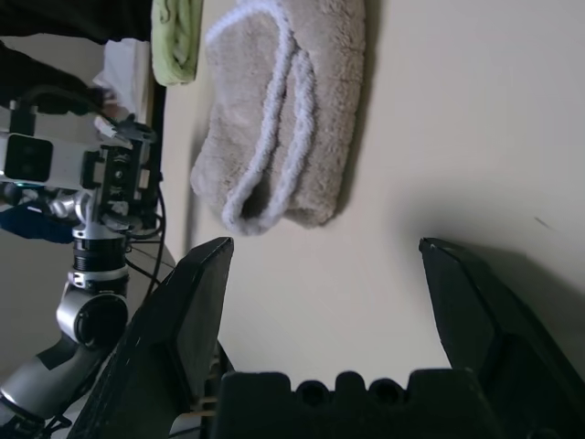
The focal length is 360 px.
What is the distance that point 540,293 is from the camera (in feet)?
0.29

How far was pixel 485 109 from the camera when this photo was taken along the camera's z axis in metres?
0.10

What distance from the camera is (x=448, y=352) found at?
10.2 centimetres

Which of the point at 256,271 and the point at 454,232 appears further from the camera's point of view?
the point at 256,271

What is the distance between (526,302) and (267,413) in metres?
0.07

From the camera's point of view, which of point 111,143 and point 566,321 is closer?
point 566,321

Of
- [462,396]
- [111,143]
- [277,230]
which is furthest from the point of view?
[111,143]

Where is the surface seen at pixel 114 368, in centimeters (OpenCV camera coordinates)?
(-3.5, 3.0, 7.1)

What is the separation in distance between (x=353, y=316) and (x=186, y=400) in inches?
3.35

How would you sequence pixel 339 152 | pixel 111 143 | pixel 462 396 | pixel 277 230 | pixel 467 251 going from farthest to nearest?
1. pixel 111 143
2. pixel 277 230
3. pixel 339 152
4. pixel 467 251
5. pixel 462 396

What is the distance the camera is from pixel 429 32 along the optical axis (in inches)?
4.81

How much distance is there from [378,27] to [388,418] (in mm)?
143

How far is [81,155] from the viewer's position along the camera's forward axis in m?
0.37

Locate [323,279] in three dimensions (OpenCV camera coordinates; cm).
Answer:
(1.7, 2.9, 17.4)

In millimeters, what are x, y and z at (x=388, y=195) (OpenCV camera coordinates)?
(38, -9, 136)

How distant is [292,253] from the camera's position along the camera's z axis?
20.3cm

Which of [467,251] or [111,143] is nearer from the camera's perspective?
[467,251]

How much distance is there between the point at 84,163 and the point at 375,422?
0.39 metres

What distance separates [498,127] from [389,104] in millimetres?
48

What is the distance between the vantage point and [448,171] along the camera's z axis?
0.11m

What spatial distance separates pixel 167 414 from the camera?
81 mm

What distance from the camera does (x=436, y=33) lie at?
4.72 inches

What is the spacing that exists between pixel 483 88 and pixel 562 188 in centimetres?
3.8
